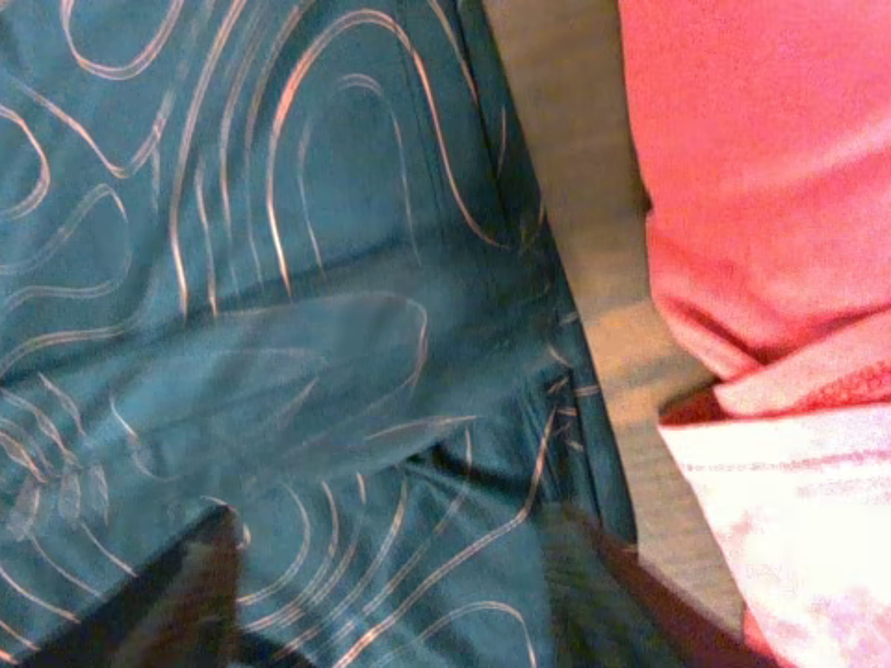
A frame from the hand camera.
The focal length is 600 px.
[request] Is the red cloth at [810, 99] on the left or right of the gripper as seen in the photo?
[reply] right
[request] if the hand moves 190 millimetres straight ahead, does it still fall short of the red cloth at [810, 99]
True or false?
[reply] false
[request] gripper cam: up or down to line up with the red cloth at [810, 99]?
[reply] up
